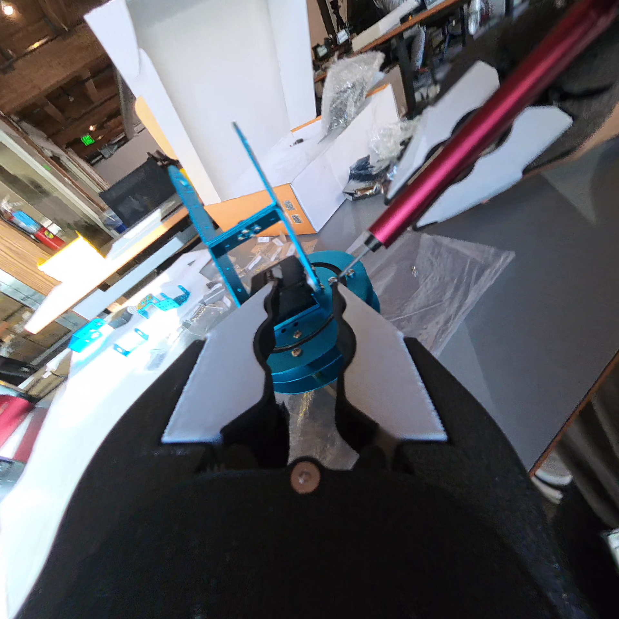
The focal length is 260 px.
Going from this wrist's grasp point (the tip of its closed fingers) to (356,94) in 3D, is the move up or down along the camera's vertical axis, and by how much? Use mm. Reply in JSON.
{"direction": "up", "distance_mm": 375}

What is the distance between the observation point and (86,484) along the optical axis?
0.05 metres

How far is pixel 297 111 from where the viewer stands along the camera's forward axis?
628 mm

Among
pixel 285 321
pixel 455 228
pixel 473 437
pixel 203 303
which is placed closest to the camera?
pixel 473 437

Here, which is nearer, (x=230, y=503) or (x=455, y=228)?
(x=230, y=503)

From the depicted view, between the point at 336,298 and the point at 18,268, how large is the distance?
2856mm

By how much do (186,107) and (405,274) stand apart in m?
0.47

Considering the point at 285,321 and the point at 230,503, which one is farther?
the point at 285,321

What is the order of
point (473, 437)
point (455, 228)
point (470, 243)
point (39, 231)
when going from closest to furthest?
point (473, 437)
point (470, 243)
point (455, 228)
point (39, 231)

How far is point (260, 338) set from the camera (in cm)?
9.5

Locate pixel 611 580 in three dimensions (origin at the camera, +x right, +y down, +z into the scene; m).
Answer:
(0.240, 0.215, 0.206)

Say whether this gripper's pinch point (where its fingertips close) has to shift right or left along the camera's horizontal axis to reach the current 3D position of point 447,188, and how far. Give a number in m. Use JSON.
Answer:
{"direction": "right", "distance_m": 0.086}

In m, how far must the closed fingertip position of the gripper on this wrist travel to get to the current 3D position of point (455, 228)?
0.21

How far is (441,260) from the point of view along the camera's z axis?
0.842 ft

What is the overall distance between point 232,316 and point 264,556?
7.7cm

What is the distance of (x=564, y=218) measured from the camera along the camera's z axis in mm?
224

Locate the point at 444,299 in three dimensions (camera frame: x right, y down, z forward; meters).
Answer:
(0.118, -0.009, 0.228)

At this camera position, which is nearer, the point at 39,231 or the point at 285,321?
the point at 285,321

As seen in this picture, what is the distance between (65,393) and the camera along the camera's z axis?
46.6 centimetres

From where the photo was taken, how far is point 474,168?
158 millimetres

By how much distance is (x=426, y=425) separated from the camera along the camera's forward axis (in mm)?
65

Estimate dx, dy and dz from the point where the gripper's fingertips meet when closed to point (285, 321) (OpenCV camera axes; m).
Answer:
(-0.017, 0.023, 0.026)

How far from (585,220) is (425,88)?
3.53m

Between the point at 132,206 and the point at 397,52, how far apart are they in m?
2.47

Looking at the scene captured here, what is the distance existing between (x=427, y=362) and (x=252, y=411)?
5.6 cm

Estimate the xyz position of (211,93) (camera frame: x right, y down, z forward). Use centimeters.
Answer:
(-17.8, -38.9, 46.8)

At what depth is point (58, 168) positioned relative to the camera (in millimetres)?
4937
